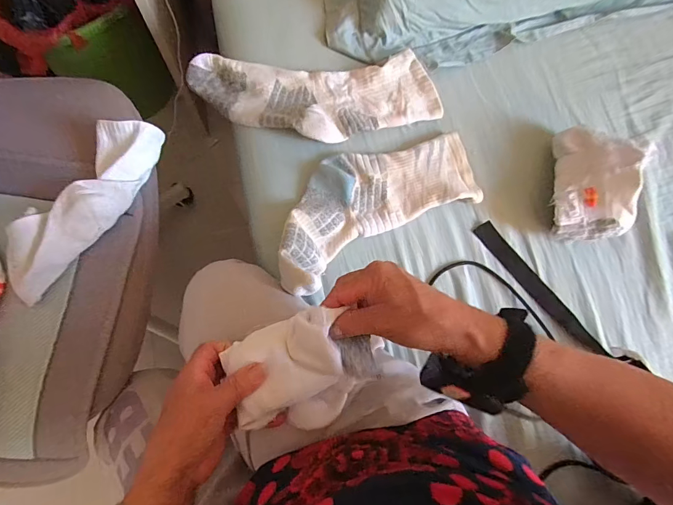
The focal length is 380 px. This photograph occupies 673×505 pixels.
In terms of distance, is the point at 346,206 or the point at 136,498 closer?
the point at 136,498

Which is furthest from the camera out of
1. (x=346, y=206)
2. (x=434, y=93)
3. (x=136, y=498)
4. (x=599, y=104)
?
(x=599, y=104)

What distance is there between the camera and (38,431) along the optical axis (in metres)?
0.414

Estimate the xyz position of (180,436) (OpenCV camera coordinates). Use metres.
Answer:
(-0.123, 0.145, 0.284)

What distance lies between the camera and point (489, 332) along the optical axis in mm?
294

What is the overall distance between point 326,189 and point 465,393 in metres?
0.289

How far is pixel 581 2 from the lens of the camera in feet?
2.087

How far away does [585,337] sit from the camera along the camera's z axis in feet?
1.687

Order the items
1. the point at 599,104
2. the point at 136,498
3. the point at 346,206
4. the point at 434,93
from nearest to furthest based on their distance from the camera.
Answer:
the point at 136,498
the point at 346,206
the point at 434,93
the point at 599,104

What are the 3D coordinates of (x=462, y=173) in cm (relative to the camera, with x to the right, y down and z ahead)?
(17.3, -10.9, 54.7)

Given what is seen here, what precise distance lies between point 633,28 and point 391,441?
0.757 metres

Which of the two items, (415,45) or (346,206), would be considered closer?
(346,206)

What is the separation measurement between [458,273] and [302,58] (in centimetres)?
38.8

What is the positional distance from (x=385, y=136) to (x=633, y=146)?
0.308 meters

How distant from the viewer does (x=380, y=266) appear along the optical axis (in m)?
0.323

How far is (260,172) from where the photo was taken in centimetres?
51.0

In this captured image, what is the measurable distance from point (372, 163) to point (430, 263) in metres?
0.155

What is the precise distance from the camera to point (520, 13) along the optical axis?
61.8 centimetres

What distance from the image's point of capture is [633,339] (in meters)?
0.520

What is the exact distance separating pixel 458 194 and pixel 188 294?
370mm

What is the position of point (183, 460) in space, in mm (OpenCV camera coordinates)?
(-120, 162, 282)

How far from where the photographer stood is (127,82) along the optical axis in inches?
31.56

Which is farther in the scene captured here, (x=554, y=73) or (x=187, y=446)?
(x=554, y=73)
